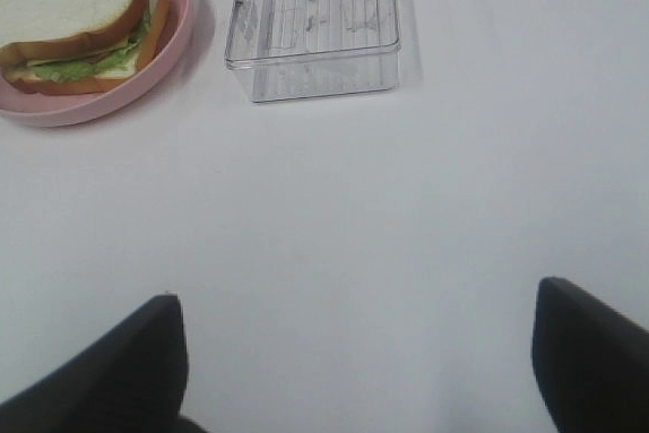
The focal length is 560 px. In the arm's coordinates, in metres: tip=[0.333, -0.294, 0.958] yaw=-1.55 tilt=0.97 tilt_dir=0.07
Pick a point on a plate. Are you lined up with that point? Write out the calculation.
Plate: pixel (175, 35)
Going straight down, the gripper lands: below the picture
Offset right in the picture: about -0.150 m
Offset up in the picture: about 0.326 m
Picture right, in the arm's axes = (cos(yaw), sin(yaw)) = (cos(-1.55), sin(-1.55)) = (0.021, -1.000)
Picture up, in the arm's axes = (-sin(yaw), cos(yaw)) = (1.000, 0.021)
Move = offset right * picture right + offset up * picture up = -0.150 * (0.021, -1.000) + 0.326 * (1.000, 0.021) = (0.323, 0.157) m
Goal = tip + move = (0.333, -0.294) + (0.323, 0.157) = (0.656, -0.137) m
Distance to move = sqrt(0.323^2 + 0.157^2) = 0.359 m
Lined up (within 0.02 m)? 0.359 >= 0.02, so no
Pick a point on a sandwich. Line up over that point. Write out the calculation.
Sandwich: pixel (72, 24)
Going straight down, the gripper lands: below the picture
Offset right in the picture: about -0.227 m
Offset up in the picture: about 0.323 m
Picture right, in the arm's axes = (cos(yaw), sin(yaw)) = (cos(-1.55), sin(-1.55)) = (0.021, -1.000)
Picture up, in the arm's axes = (-sin(yaw), cos(yaw)) = (1.000, 0.021)
Move = offset right * picture right + offset up * picture up = -0.227 * (0.021, -1.000) + 0.323 * (1.000, 0.021) = (0.318, 0.234) m
Goal = tip + move = (0.333, -0.294) + (0.318, 0.234) = (0.651, -0.060) m
Distance to move = sqrt(0.318^2 + 0.234^2) = 0.395 m
Already lined up (within 0.02 m)? 0.395 >= 0.02, so no
